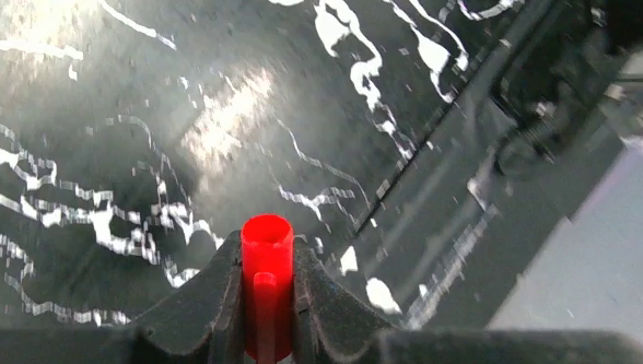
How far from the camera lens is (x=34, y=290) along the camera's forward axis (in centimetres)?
19.4

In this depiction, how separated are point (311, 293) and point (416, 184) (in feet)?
0.60

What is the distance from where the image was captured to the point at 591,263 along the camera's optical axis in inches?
13.68

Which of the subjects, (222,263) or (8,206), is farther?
(8,206)

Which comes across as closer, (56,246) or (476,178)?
(56,246)

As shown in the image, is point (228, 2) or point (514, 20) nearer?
point (228, 2)

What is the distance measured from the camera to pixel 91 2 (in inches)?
7.31

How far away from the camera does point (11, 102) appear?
0.18m

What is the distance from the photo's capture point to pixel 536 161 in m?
0.30

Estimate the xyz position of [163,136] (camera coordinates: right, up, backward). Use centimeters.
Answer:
(-7.1, 2.1, -20.7)

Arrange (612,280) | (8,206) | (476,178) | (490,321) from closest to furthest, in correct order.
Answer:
(8,206) → (476,178) → (490,321) → (612,280)

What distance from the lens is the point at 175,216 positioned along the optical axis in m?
0.22

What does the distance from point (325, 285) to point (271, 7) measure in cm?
15.7

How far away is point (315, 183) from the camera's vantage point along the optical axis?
24.4cm

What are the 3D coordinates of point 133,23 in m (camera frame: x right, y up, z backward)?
(-0.079, 0.067, -0.194)

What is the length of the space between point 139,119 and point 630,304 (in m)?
0.38

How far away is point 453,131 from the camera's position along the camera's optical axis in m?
0.28

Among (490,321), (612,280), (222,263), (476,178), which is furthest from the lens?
(612,280)

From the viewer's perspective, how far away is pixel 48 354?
0.03 meters

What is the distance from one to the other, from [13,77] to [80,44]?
0.03 metres

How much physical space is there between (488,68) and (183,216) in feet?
0.62

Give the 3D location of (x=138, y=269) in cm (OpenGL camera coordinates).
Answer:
(-8.5, -4.1, -21.2)
